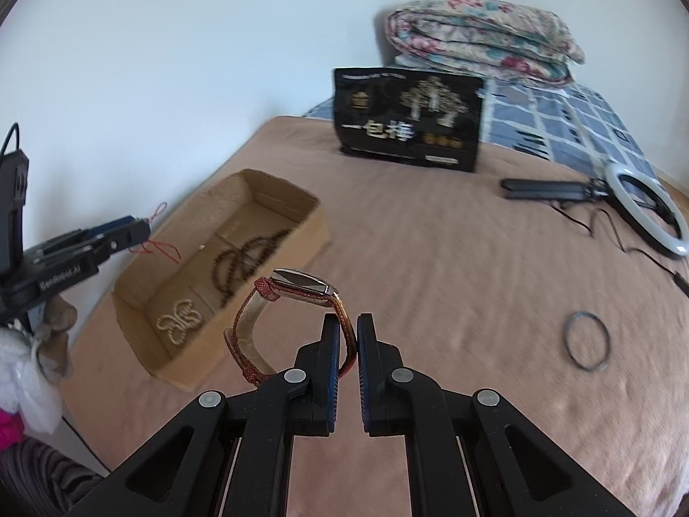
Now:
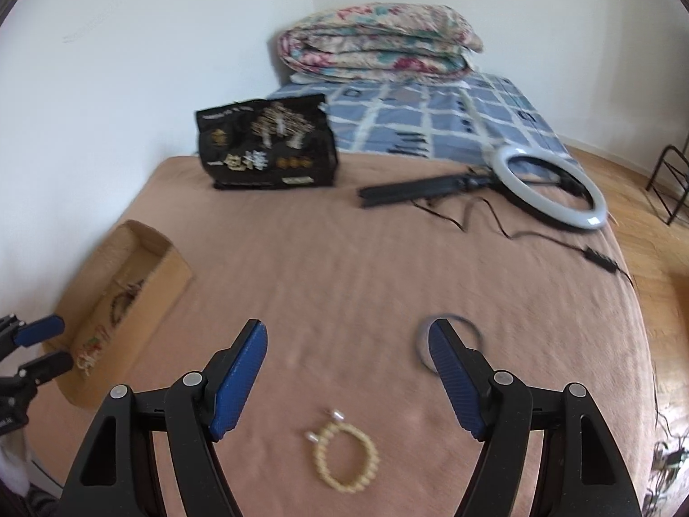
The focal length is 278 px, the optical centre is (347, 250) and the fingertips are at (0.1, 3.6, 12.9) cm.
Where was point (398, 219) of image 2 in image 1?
[539, 215]
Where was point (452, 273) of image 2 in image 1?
[585, 274]
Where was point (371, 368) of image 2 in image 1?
[528, 356]
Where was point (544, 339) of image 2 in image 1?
[648, 347]
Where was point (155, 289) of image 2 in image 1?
[293, 247]
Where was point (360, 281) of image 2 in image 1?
[516, 269]
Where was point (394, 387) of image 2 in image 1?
[547, 376]
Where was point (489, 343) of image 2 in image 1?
[613, 344]
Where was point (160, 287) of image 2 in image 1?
[297, 245]
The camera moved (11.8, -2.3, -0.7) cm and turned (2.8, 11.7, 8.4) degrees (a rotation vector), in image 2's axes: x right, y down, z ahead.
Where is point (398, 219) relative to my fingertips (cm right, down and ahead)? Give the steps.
In image 1: (539, 215)
Lens distortion: too large to triangulate
Depth by eye ≈ 37.2 cm
Right of the camera ≈ 7.0 cm
Down from the camera ≈ -4.2 cm
Offset = (right, down, depth) - fingertips = (7.0, -4.2, 37.2) - (0.1, 3.6, 12.9) = (6.9, -7.8, 24.3) cm
Would closing now pinch that exact spot? no
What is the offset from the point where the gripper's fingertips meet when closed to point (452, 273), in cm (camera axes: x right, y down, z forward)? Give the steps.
In image 1: (585, 274)
Lens distortion: too large to triangulate
Depth by eye ≈ 30.5 cm
Right of the camera ≈ 12.1 cm
Down from the camera ≈ 2.7 cm
Offset = (right, down, depth) - fingertips = (12.1, 2.7, 30.5) - (0.1, 3.6, 12.9) = (12.0, -0.9, 17.6) cm
Would closing now pinch that exact spot? no
